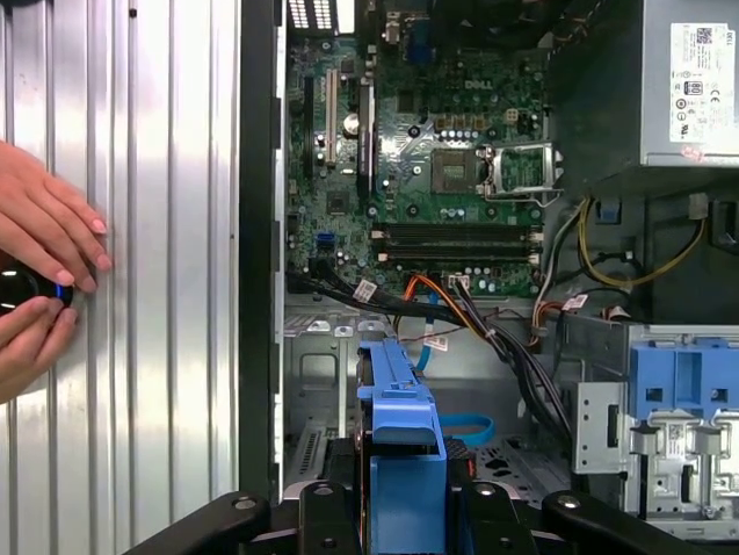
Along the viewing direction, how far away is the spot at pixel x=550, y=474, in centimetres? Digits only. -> 39.1
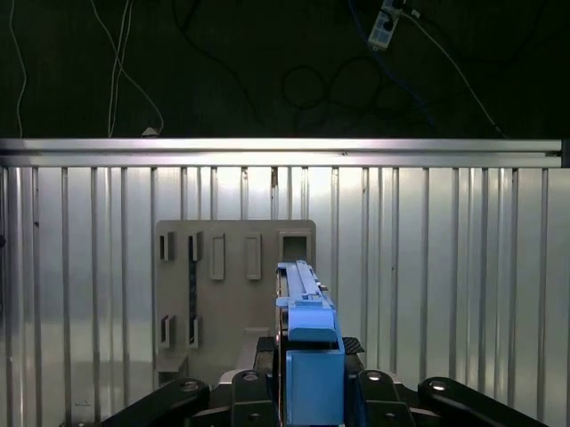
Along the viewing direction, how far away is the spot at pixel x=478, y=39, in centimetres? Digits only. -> 128.7
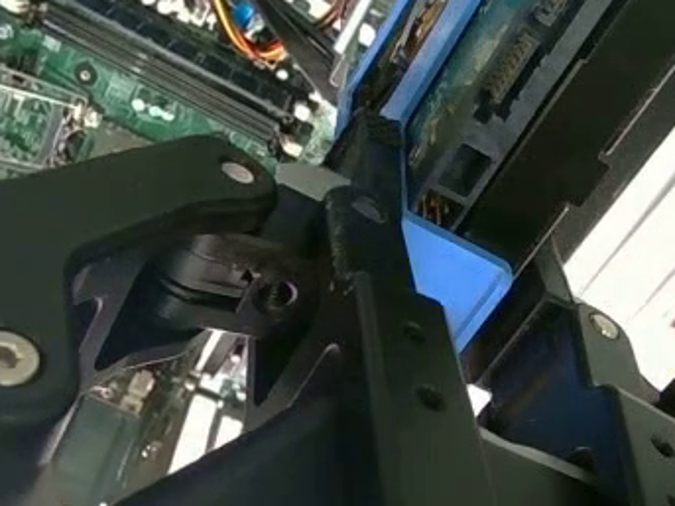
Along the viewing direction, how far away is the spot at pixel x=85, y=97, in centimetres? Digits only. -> 41.3
